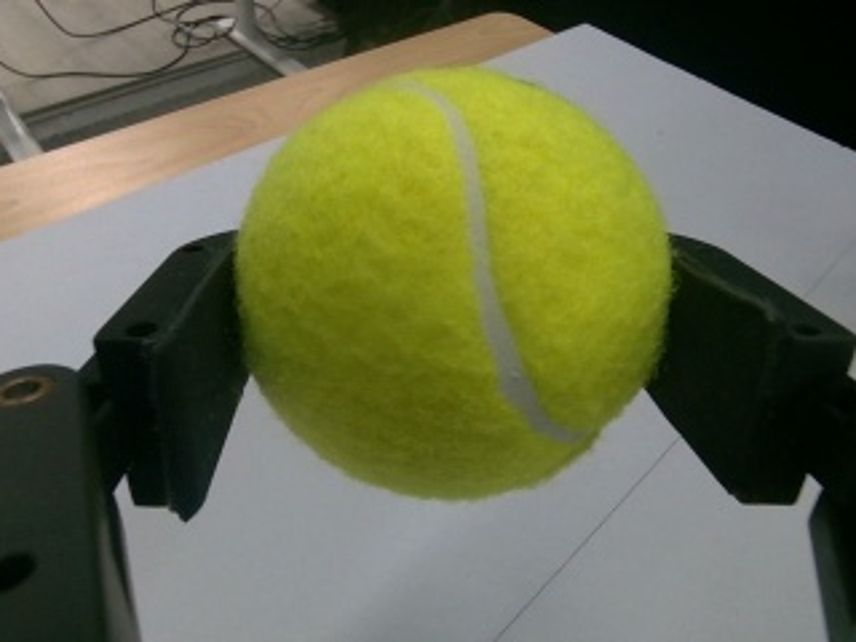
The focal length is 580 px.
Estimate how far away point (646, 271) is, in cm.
6.7
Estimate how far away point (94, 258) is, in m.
0.296
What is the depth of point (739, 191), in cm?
40.2
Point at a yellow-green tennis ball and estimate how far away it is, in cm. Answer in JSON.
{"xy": [453, 266], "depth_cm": 5.9}
